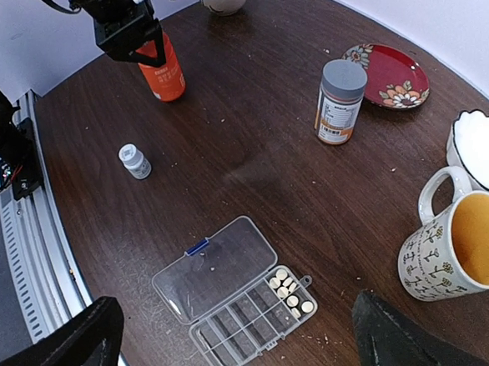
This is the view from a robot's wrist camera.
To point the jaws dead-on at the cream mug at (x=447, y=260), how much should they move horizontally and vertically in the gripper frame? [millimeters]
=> right: 170 millimeters, down: 53 millimeters
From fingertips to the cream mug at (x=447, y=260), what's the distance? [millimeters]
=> approximately 190 millimeters
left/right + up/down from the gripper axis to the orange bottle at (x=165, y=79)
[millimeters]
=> left: 97 millimeters, up: 45 millimeters
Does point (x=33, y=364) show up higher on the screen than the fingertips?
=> no
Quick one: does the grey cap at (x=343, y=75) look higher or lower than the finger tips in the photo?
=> higher
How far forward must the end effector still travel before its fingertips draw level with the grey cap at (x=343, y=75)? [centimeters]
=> approximately 23.8 centimeters
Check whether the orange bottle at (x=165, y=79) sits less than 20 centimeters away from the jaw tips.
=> no
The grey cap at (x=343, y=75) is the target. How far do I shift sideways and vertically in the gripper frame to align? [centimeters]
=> right: 11.8 centimeters, up: 6.3 centimeters
